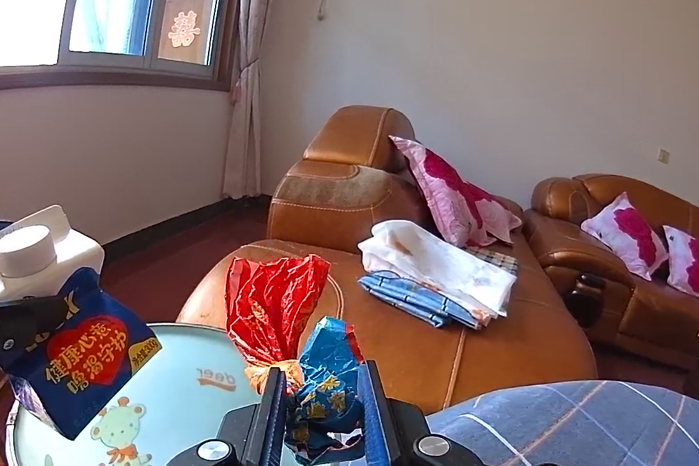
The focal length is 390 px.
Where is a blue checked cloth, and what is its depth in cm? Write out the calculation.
Position in the image: (401, 292)
Opposite edges: (366, 274), (477, 329)
Size in pixels = √((477 - 366)² + (329 - 274)²) = 124 px
Actual size ≈ 28.6 cm
Depth = focal length × actual size / size in pixels = 390 × 28.6 / 124 = 90.0 cm
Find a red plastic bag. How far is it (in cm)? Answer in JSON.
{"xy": [271, 298], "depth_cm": 19.6}
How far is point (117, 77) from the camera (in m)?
1.432
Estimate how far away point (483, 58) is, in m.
2.049
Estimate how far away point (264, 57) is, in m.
2.448
